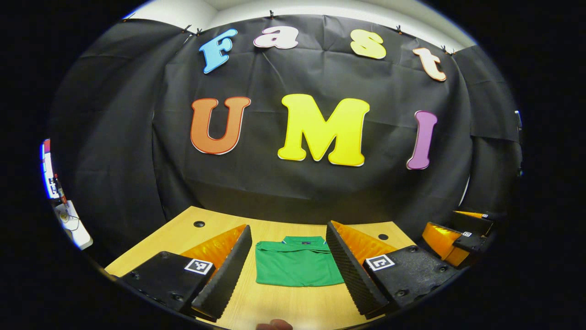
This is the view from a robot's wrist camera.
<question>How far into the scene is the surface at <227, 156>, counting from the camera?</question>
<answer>565 mm</answer>
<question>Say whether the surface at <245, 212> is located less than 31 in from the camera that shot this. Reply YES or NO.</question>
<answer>YES</answer>
